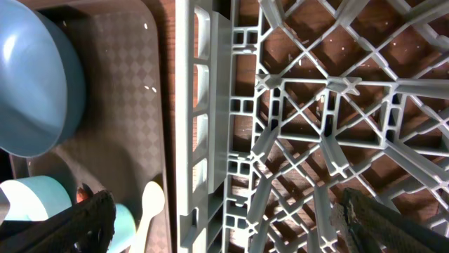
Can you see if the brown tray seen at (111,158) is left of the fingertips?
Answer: yes
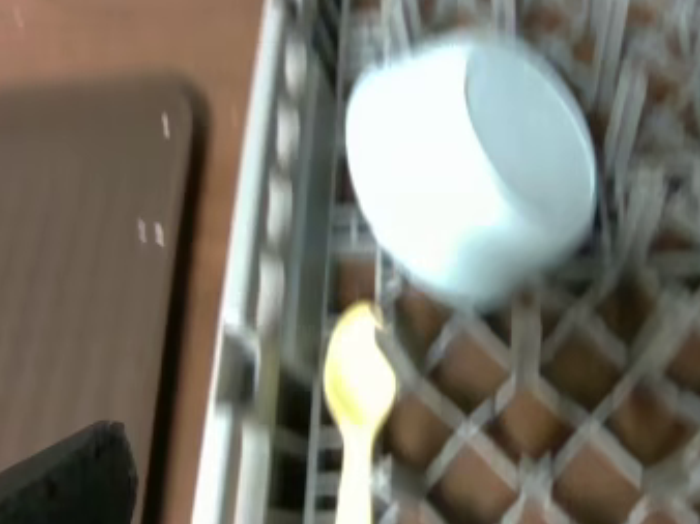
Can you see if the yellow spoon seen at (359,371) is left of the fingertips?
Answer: yes
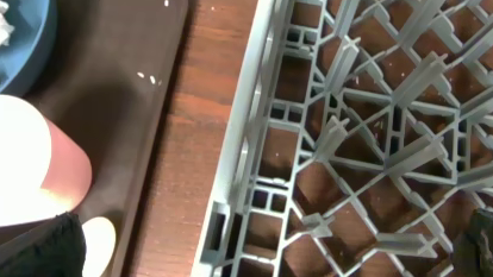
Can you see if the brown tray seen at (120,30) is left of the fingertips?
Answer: yes
